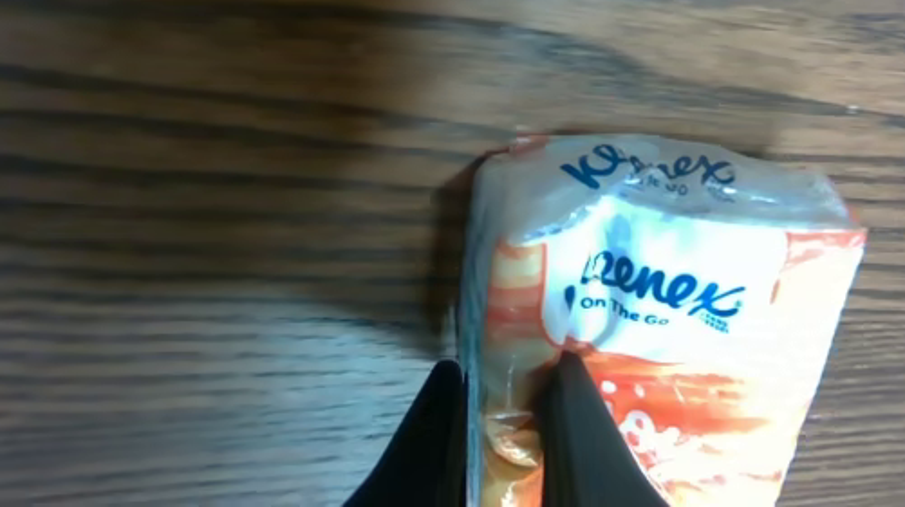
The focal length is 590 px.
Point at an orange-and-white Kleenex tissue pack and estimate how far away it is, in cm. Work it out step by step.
Pixel: (665, 251)
Endpoints: (461, 321), (837, 321)
Span in the image = 837 - 461 = 376 px
True span ~ 5.5 cm
Distance from the camera = focal length * true span / span in the image = 590 * 5.5 / 376 = 8.6 cm
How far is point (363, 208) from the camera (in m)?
0.09
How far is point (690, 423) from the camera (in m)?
0.09
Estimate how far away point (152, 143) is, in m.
0.08
